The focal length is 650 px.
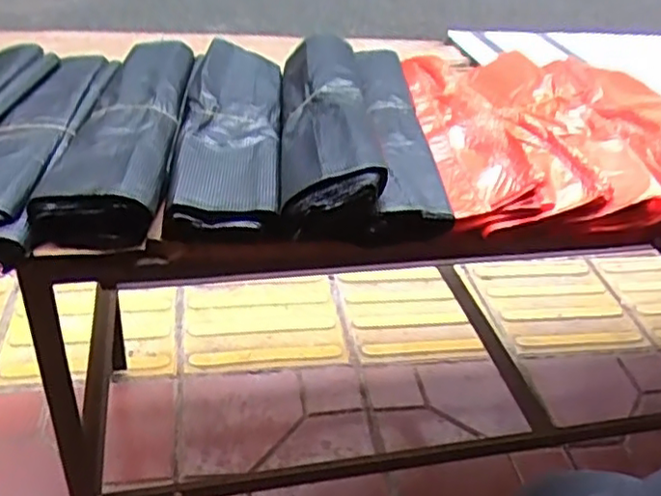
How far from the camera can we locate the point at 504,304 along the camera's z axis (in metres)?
1.395

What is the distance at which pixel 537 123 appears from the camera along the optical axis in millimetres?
673

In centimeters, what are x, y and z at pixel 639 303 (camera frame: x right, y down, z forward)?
(72.0, 12.9, 151.2)

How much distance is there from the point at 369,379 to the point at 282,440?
0.656 feet

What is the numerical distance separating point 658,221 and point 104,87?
21.01 inches

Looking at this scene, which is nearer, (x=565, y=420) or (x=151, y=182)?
(x=151, y=182)

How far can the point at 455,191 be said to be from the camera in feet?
1.845

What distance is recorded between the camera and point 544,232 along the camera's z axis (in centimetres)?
57.3

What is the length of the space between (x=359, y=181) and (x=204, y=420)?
696 millimetres

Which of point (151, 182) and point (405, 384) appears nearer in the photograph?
point (151, 182)

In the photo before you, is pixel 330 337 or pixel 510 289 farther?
pixel 510 289

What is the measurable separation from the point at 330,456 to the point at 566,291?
77.6 centimetres

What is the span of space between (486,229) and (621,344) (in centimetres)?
94.9

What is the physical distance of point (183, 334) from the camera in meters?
1.186

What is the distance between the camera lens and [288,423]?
106.2cm

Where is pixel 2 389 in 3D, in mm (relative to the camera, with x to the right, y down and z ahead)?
(-543, 234, 1075)

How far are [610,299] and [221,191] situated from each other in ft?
4.172

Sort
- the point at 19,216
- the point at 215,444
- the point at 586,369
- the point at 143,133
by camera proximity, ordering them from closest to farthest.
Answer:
the point at 19,216
the point at 143,133
the point at 215,444
the point at 586,369

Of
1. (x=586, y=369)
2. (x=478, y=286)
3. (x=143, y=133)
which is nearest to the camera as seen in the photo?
(x=143, y=133)

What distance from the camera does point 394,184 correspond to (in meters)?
0.512

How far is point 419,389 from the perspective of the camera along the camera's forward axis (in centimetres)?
114.4

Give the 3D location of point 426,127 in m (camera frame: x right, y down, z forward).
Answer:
(0.094, -0.118, 0.640)

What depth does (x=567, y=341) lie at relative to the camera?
4.347ft
